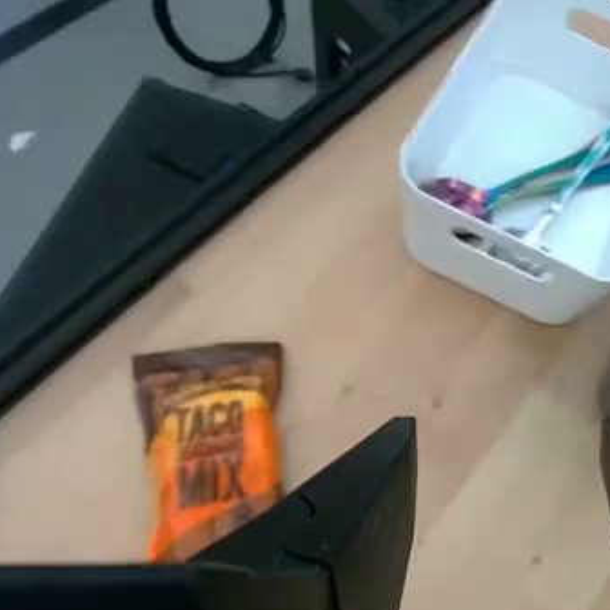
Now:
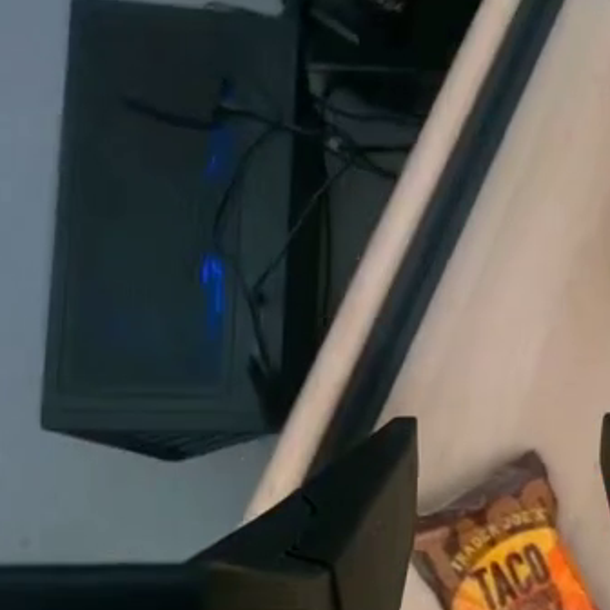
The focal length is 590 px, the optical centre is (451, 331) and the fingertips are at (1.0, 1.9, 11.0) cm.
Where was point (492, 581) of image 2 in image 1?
[190, 419]
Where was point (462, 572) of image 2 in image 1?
[169, 408]
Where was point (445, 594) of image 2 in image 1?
[152, 426]
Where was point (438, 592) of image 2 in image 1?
[147, 424]
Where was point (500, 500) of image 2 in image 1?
[230, 365]
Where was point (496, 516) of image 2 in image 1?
[221, 375]
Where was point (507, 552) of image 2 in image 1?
[214, 401]
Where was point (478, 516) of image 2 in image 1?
[208, 374]
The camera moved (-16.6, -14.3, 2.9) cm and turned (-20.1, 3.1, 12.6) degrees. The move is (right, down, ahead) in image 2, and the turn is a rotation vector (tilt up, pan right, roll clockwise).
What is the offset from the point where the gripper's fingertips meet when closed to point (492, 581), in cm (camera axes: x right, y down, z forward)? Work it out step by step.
In image 1: (190, 419)
Lens distortion: small
Without the rotation = (190, 419) rotated by (20.1, -3.1, -12.6) degrees = (156, 271)
Parallax in x = 156 − 492 = -336 px
Pixels from centre = 156 − 451 = -295 px
Depth = (focal length × move right − pixels from centre × move ahead) / parallax = (590 × (-16.6) − (-295) × 2.9) / (-336) = (-9794 − (-855.5)) / (-336) = -8938.5 / (-336) = 26.6 cm
Right of the camera = (x − centre x) × depth / focal length = (492 − 451) × 26.6 / 590 = 1.8 cm
Down from the camera = (y − centre y) × depth / focal length = (581 − 331) × 26.6 / 590 = 11.3 cm
Offset = (right, down, depth) − fingertips = (1.8, 11.3, 26.6) − (1.0, 1.9, 11.0) = (0.8, 9.4, 15.6) cm
Would closing now pinch that exact spot? no
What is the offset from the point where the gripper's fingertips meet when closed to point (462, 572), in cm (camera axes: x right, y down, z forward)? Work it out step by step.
In image 1: (169, 408)
Lens distortion: small
Without the rotation = (169, 408) rotated by (20.1, -3.1, -12.6) degrees = (131, 265)
Parallax in x = 131 − 462 = -331 px
Pixels from centre = 131 − 451 = -320 px
Depth = (focal length × move right − pixels from centre × move ahead) / parallax = (590 × (-16.6) − (-320) × 2.9) / (-331) = (-9794 − (-928)) / (-331) = -8866 / (-331) = 26.8 cm
Right of the camera = (x − centre x) × depth / focal length = (462 − 451) × 26.8 / 590 = 0.5 cm
Down from the camera = (y − centre y) × depth / focal length = (572 − 331) × 26.8 / 590 = 10.9 cm
Offset = (right, down, depth) − fingertips = (0.5, 10.9, 26.8) − (1.0, 1.9, 11.0) = (-0.5, 9.0, 15.8) cm
Would closing now pinch that exact spot? no
